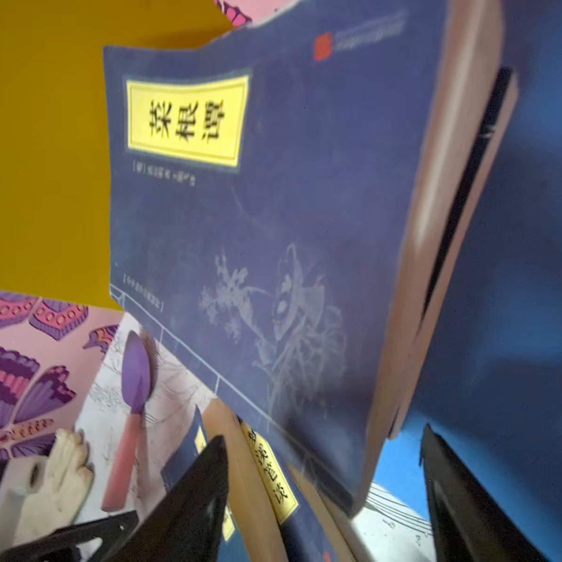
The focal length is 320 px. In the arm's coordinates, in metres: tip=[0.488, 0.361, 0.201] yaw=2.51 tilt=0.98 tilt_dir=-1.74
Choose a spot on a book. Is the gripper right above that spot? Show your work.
Book: at (298, 174)
Going straight down, the gripper lands at: (326, 453)
Gap right in the picture ≈ 0.009 m (as if seen from straight overhead; perspective puts the point's pixel left of the landing spot)
Gap up in the picture ≈ 0.076 m
Picture right, in the arm's axes = (cos(yaw), sin(yaw)) = (cos(2.51), sin(2.51)) = (-0.807, 0.590)
Picture up, in the arm's axes = (-sin(yaw), cos(yaw)) = (-0.590, -0.807)
Move = gap right × picture right + gap up × picture up = 0.009 × (-0.807, 0.590) + 0.076 × (-0.590, -0.807) = (-0.052, -0.056) m
Target = tip + move = (0.488, 0.361) + (-0.052, -0.056) = (0.436, 0.305) m
Length of the move = √((-0.052)² + (-0.056)²) = 0.076 m
Lined up (within 0.02 m)? 0.076 ≥ 0.02, so no
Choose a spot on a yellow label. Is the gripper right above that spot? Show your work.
Yellow label: at (186, 122)
Going straight down, the gripper lands at: (326, 453)
Gap right in the picture ≈ -0.050 m
Gap up in the picture ≈ 0.123 m
Picture right, in the arm's axes = (cos(yaw), sin(yaw)) = (cos(2.51), sin(2.51)) = (-0.807, 0.590)
Picture up, in the arm's axes = (-sin(yaw), cos(yaw)) = (-0.590, -0.807)
Move = gap right × picture right + gap up × picture up = -0.050 × (-0.807, 0.590) + 0.123 × (-0.590, -0.807) = (-0.032, -0.129) m
Target = tip + move = (0.488, 0.361) + (-0.032, -0.129) = (0.456, 0.232) m
Length of the move = √((-0.032)² + (-0.129)²) = 0.133 m
Lined up (within 0.02 m)? 0.133 ≥ 0.02, so no
